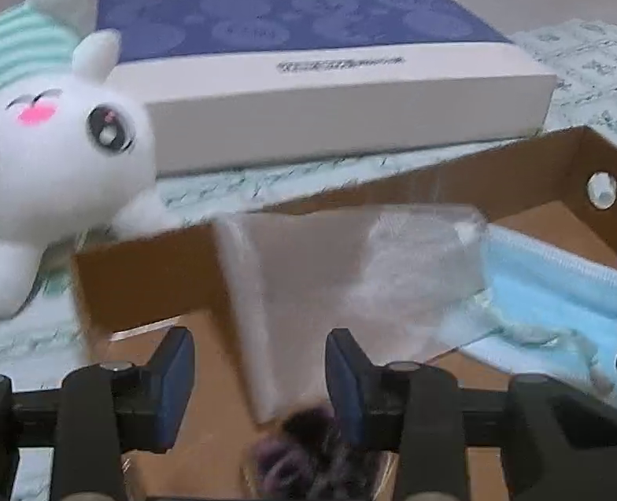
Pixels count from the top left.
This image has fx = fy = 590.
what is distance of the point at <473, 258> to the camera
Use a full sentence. The distance from the camera to the point at <473, 258> is 32.4 cm.
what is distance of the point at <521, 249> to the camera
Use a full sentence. The distance from the camera to the point at <521, 249> is 34.3 cm.
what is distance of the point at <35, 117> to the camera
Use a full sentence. The distance from the camera to the point at <35, 117> is 28.0 cm.
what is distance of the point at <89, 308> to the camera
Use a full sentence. The distance from the camera to the point at <89, 308> is 26.6 cm.
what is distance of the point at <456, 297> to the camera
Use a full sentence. The distance from the camera to the point at <456, 297> is 31.8 cm.
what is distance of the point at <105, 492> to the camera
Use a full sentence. The distance from the camera to the point at <105, 492> is 6.5 cm.
